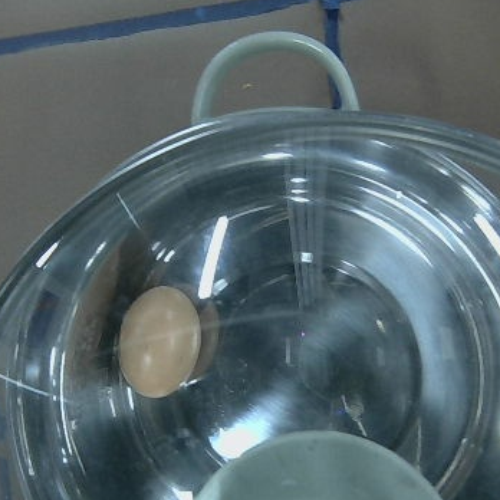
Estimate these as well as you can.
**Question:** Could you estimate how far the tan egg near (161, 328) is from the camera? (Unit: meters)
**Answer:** 0.269m

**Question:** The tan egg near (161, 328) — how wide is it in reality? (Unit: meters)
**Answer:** 0.034m

